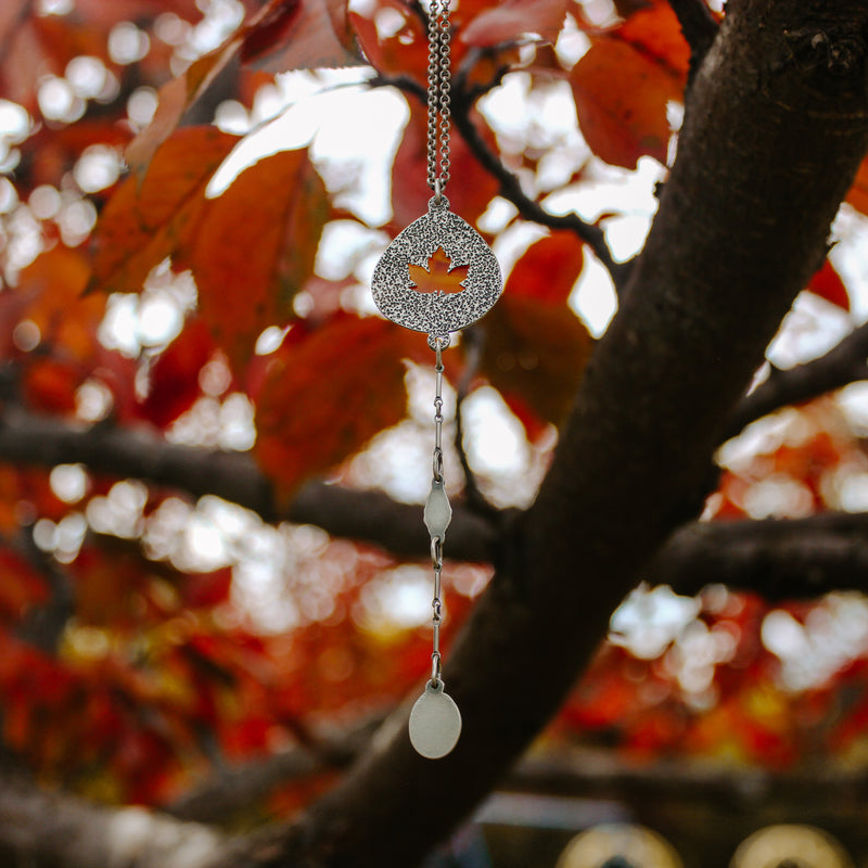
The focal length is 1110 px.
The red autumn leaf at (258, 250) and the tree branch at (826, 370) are 18 cm apart.
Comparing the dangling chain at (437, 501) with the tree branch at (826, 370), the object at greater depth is the tree branch.
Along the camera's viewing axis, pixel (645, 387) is 24 cm out.
